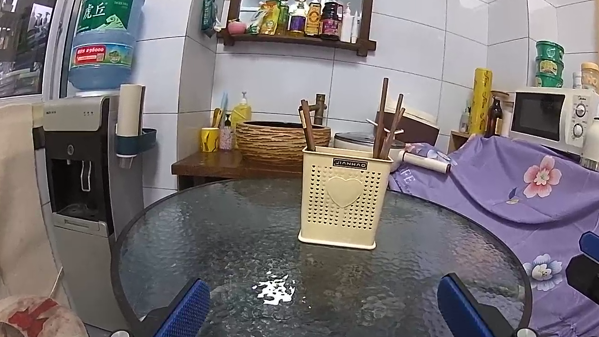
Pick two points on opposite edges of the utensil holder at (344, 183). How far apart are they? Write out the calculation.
Real size: about 12.9 cm
Opposite edges: (302, 193), (383, 202)
Apparent size = sqrt((383 - 302)^2 + (202 - 193)^2) = 81 px
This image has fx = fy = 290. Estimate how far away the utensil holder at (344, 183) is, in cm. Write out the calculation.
Distance = focal length * real size / apparent size = 290 * 12.9 / 81 = 46.2 cm
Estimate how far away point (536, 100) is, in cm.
89.0
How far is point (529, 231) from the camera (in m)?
0.713
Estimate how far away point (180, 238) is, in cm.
43.3
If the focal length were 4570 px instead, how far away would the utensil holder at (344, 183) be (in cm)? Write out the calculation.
Distance = focal length * real size / apparent size = 4570 * 12.9 / 81 = 727.8 cm
